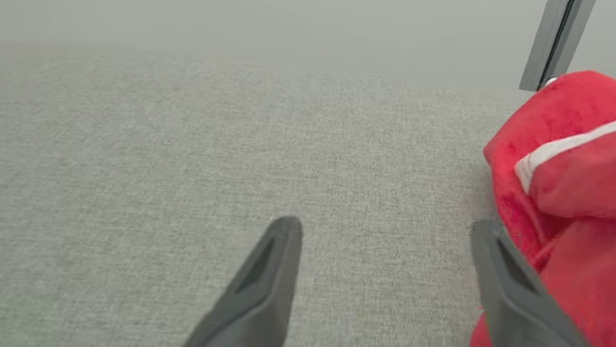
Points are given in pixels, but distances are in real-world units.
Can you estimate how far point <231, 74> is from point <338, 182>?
Around 6.5 inches.
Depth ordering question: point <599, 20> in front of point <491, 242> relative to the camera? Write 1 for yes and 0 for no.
0
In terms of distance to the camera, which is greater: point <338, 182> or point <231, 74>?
Point <231, 74>, it's more distant.
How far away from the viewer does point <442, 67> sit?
It's about 26.0 inches away.
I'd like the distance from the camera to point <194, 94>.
12.8 inches, roughly.
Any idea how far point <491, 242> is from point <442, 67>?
They're about 24.5 inches apart.
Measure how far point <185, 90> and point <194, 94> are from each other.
~0.4 inches
